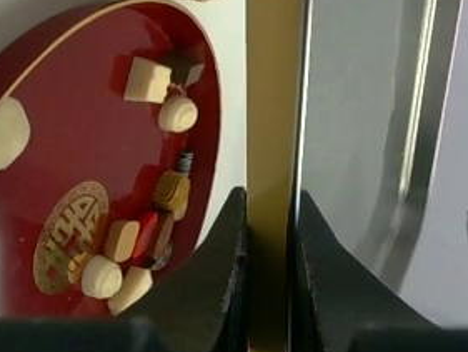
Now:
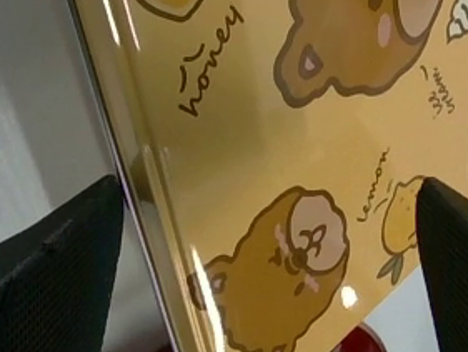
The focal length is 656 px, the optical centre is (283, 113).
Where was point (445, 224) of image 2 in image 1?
on the gripper
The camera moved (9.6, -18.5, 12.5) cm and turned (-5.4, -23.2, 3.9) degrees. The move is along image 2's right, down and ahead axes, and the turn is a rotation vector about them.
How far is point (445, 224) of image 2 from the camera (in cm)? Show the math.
In image 1: it moves with the camera, so can't triangulate
Depth ≈ 12.1 cm
